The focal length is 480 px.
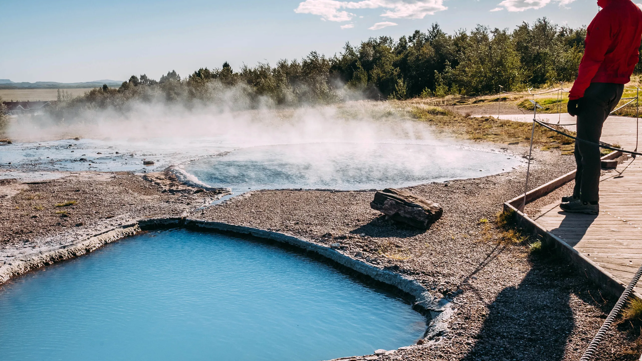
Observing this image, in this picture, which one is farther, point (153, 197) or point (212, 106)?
point (212, 106)

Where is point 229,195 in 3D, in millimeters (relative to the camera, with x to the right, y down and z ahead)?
(-2151, 347, 10939)

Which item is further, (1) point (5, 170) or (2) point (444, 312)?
(1) point (5, 170)

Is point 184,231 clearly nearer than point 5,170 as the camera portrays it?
Yes

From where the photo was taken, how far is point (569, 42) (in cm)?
5413

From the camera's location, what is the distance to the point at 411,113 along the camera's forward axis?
2523 cm

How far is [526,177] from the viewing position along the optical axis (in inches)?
439

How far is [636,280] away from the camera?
3618 millimetres

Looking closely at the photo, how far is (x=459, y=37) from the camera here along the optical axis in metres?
46.7

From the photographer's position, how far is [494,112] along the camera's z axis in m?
25.9

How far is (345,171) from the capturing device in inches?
528

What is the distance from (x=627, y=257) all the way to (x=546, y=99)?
24939 mm

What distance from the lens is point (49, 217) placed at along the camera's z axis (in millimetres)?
9056

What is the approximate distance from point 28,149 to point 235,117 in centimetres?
1278

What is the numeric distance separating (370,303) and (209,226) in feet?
12.9

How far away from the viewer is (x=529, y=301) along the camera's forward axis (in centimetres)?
533

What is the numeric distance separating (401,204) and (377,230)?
0.59 metres

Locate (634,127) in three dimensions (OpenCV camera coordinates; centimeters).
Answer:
(936, -162, 1541)

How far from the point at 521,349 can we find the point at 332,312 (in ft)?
7.43

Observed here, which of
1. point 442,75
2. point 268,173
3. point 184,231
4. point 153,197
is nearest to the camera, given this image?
point 184,231

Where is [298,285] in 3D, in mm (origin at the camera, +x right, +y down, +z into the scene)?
(-335, 1488, 6760)

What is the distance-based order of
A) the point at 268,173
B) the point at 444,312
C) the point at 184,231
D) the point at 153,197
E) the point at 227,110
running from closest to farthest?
the point at 444,312 → the point at 184,231 → the point at 153,197 → the point at 268,173 → the point at 227,110

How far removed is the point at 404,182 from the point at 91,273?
7.45 metres
